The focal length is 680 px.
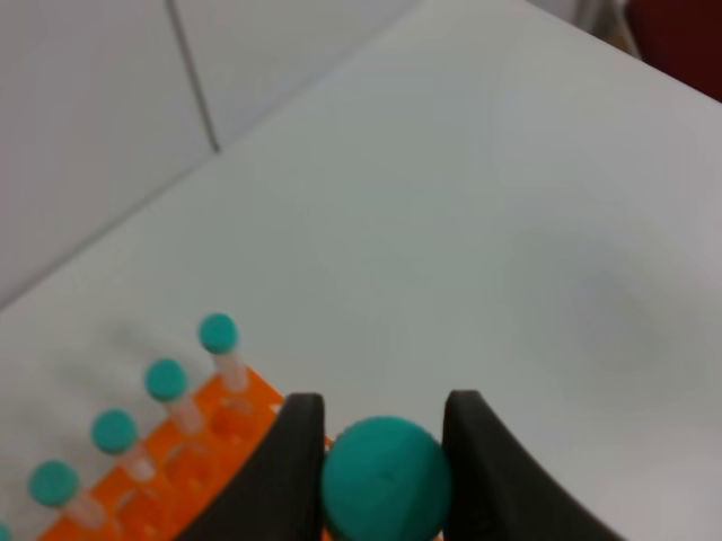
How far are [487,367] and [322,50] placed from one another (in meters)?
0.333

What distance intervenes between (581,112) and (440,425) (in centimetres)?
33.3

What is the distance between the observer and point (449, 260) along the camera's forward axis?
0.542 metres

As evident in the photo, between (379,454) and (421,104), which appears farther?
(421,104)

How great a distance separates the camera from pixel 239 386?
419 millimetres

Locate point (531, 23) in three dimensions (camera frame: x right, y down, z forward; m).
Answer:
(0.175, -0.247, 0.703)

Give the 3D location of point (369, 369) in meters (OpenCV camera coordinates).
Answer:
(0.007, 0.074, 0.490)

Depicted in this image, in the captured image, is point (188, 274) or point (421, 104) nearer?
point (188, 274)

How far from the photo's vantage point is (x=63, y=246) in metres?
0.532

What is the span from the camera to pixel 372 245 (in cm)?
55.2

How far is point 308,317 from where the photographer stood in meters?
0.515

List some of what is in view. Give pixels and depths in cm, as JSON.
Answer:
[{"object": "rack", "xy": [227, 420], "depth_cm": 42.2}]

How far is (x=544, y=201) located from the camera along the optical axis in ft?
1.885

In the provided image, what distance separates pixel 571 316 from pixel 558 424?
0.087 metres

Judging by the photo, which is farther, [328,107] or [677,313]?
[328,107]

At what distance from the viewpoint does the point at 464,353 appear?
49.6 cm

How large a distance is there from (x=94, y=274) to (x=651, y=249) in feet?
1.434

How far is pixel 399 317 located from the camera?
514 millimetres
